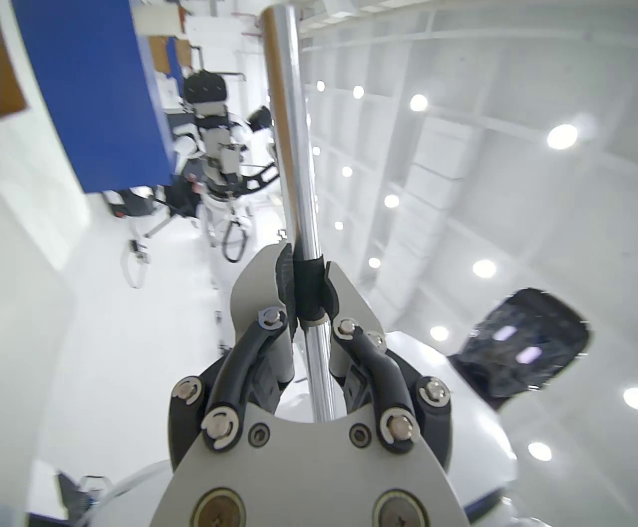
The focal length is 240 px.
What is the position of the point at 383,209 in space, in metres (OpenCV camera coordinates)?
(1.789, -1.456, 5.830)

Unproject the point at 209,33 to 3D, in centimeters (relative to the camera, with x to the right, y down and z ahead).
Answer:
(-234.3, -549.8, 518.1)

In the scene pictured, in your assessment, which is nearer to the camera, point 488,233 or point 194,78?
point 194,78

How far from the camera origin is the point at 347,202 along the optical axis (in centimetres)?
675.4

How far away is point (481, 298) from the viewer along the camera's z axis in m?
4.465

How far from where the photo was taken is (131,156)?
2.427ft

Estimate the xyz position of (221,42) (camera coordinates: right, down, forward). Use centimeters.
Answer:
(-212.1, -542.3, 538.0)

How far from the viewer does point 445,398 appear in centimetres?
6.9

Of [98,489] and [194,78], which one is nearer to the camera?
[194,78]

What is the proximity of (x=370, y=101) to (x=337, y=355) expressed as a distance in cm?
698.5

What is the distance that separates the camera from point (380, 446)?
0.057 m

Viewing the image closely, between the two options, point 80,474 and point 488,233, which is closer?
point 80,474

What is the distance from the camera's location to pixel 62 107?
597mm

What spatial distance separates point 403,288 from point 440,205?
2017 mm

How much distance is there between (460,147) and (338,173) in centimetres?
339.7

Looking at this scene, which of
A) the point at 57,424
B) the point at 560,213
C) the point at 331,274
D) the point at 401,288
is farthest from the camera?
the point at 401,288

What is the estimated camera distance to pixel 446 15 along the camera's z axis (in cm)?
393.1

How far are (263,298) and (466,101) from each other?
5702 millimetres

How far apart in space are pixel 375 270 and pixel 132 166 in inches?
255.39

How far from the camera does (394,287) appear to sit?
5.862m

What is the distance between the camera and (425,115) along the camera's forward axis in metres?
4.645

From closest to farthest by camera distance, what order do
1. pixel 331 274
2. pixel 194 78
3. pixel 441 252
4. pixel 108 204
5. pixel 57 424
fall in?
pixel 331 274
pixel 194 78
pixel 57 424
pixel 108 204
pixel 441 252

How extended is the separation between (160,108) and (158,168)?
263 mm
